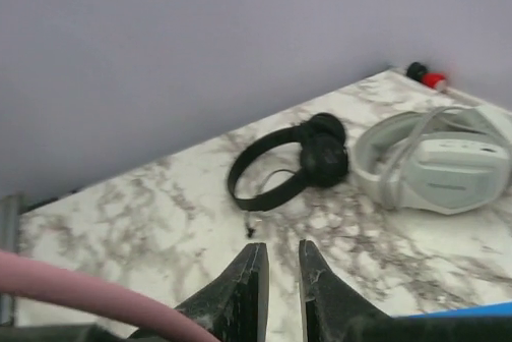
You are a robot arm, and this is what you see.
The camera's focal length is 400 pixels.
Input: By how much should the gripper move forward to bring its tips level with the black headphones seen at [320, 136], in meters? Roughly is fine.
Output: 0.33
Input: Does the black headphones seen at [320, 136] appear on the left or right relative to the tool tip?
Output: right
